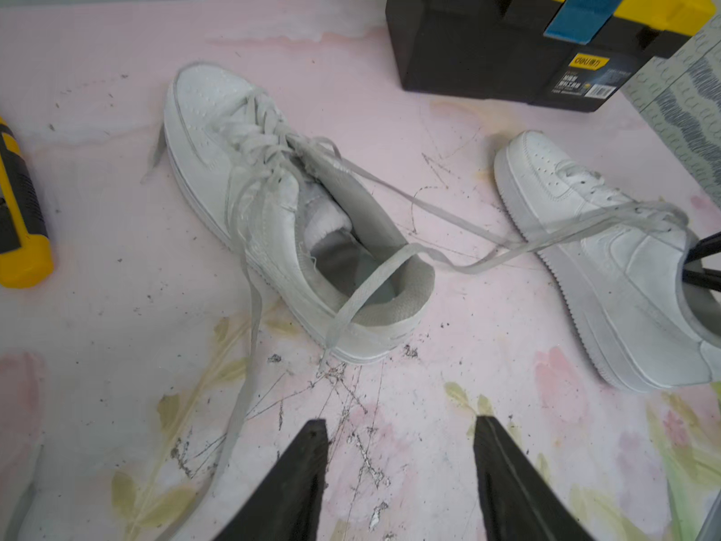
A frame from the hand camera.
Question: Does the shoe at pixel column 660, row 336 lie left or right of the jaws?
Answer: Right.

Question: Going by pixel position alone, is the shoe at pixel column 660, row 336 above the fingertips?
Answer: Yep.

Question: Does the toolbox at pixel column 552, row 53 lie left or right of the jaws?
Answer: Right.

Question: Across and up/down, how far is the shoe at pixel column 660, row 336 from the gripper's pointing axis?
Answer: Right 21.2 centimeters; down 7.4 centimeters.

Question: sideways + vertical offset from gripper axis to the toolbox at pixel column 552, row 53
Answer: Right 18.3 centimeters; up 13.4 centimeters.

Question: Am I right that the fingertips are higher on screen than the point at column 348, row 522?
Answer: Yep.

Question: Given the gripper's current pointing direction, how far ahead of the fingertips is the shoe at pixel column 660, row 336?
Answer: 13.3 centimeters.

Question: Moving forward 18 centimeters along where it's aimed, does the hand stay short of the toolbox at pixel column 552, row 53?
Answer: Yep.

